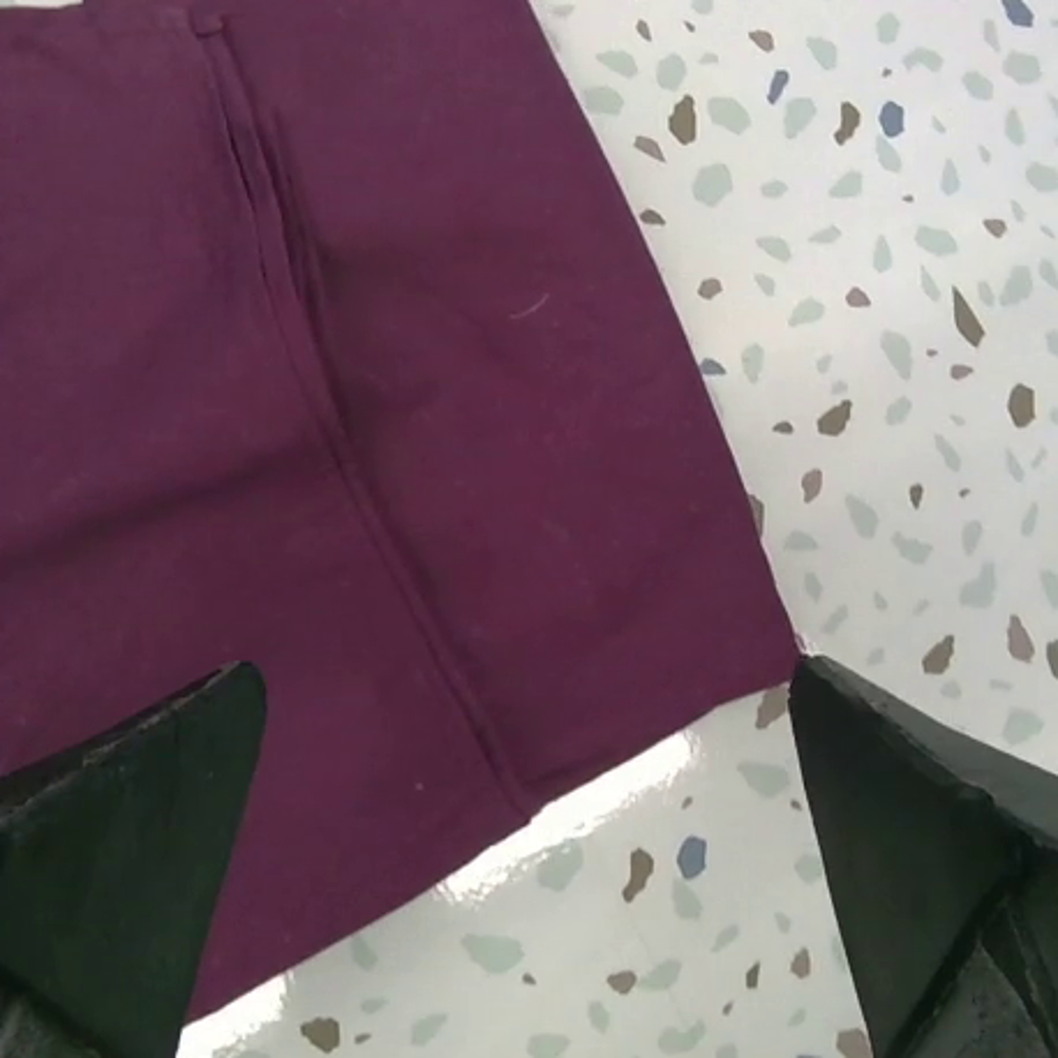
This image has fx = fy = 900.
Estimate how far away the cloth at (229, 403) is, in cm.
30.2
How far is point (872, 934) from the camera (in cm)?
11.1
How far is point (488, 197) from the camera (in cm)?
32.8
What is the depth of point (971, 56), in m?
0.394
